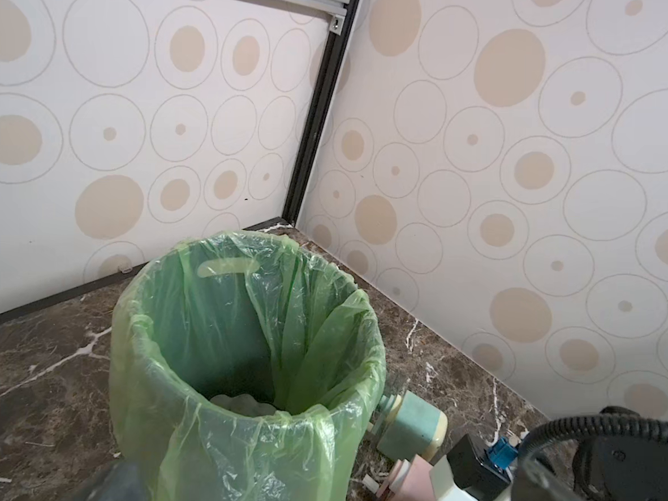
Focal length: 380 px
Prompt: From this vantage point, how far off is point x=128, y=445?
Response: Point x=128, y=445 appears at a camera distance of 25 cm.

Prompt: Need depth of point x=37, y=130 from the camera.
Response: Point x=37, y=130 lies at roughly 46 cm from the camera.

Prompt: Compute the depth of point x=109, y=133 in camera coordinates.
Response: The camera sees point x=109, y=133 at a depth of 52 cm.

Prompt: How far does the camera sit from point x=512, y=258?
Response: Point x=512, y=258 sits 70 cm from the camera.

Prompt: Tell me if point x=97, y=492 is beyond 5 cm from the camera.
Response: Yes

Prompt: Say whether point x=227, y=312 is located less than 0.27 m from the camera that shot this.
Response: No

